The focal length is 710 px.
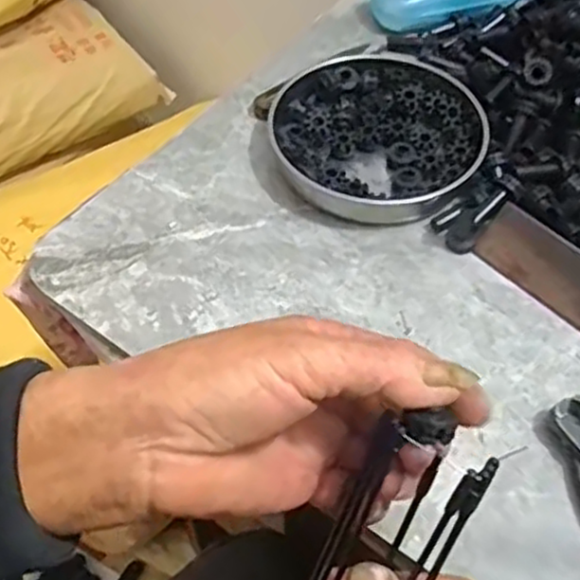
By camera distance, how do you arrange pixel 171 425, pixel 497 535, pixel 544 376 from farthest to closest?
pixel 544 376, pixel 497 535, pixel 171 425

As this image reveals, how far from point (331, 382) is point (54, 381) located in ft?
0.312

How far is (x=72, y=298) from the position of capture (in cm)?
41.9

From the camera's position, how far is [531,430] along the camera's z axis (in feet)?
1.230

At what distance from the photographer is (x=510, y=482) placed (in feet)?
1.167

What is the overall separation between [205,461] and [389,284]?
0.714 feet

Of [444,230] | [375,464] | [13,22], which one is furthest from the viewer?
[13,22]

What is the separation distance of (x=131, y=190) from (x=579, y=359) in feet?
0.970

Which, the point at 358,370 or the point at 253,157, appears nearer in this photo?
the point at 358,370

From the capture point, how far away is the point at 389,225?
17.87 inches

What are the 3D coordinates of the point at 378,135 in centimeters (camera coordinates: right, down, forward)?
(6.1, -10.6, 49.1)

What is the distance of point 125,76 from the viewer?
1207 millimetres

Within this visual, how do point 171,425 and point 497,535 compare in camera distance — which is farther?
point 497,535

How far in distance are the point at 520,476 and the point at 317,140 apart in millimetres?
250

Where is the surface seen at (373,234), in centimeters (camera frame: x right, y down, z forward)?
(5.3, -3.5, 45.1)

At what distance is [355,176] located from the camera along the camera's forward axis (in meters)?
0.477

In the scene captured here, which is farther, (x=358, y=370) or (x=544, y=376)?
(x=544, y=376)

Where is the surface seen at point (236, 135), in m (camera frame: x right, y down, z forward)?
(-0.038, -0.110, 0.507)

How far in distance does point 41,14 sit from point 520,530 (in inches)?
46.14

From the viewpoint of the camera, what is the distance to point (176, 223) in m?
0.453

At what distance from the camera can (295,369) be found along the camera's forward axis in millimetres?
235

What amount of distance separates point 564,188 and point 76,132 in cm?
92.6

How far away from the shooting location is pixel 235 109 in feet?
1.718
